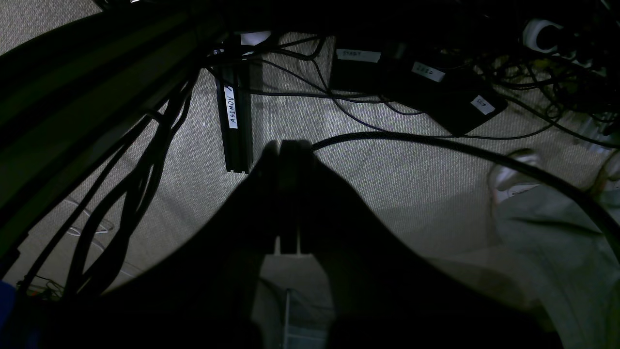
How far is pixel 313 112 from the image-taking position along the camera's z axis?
0.315 metres

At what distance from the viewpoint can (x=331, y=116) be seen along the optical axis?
31.6 cm

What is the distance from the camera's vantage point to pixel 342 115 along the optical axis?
31.4cm

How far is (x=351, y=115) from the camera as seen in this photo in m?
0.312
